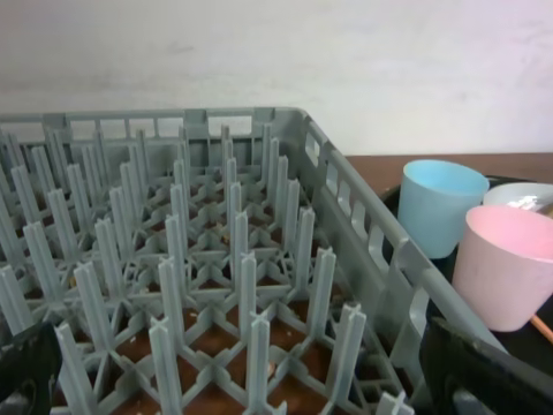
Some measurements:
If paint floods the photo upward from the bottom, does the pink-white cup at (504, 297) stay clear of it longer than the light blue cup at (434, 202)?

no

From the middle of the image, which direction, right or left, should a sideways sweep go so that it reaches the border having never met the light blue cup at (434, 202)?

left

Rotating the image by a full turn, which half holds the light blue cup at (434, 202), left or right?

right

